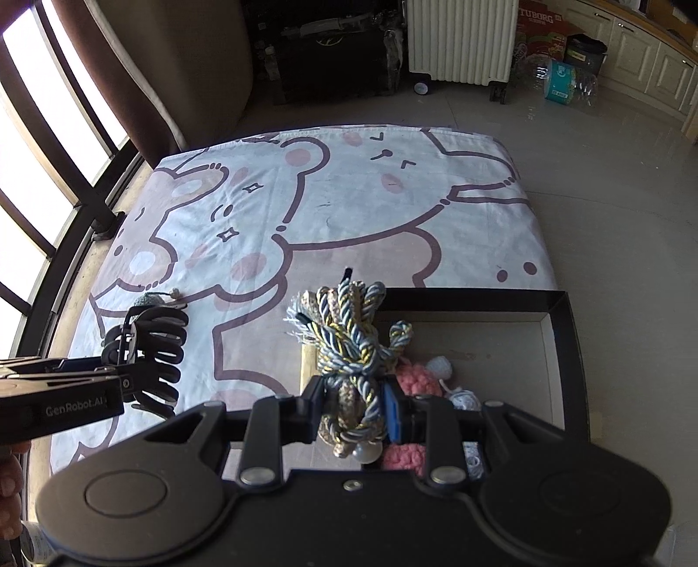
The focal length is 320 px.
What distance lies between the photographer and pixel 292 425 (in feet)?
0.307

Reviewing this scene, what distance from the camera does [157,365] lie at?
0.639ft

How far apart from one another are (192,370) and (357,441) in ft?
0.974

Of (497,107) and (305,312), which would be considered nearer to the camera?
(305,312)

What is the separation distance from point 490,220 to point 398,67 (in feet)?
2.608

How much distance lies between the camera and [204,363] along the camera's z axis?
352 millimetres

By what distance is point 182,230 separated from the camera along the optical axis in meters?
0.468

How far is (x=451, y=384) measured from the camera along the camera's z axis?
1.031 feet

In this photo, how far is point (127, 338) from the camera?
18.9cm

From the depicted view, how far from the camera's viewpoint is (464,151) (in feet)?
1.607

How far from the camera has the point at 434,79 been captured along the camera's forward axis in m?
0.893

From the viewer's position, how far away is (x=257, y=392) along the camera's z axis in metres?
0.331

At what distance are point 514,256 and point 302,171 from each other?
353 mm

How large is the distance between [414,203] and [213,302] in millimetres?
303

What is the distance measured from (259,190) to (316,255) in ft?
0.588

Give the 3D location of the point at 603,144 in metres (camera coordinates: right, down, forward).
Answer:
(0.851, -0.544, 0.770)

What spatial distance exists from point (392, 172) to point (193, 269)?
0.333 metres

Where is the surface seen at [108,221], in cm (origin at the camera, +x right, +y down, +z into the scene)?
(-58.4, -19.3, 58.6)

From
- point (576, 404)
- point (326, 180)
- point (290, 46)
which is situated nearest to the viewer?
point (576, 404)

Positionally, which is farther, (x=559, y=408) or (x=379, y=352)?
(x=559, y=408)

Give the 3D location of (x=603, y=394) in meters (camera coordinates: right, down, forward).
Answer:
(0.445, 0.163, 0.441)

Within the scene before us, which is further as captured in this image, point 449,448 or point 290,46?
point 290,46

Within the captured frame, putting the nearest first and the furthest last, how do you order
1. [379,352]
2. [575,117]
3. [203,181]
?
[379,352], [203,181], [575,117]
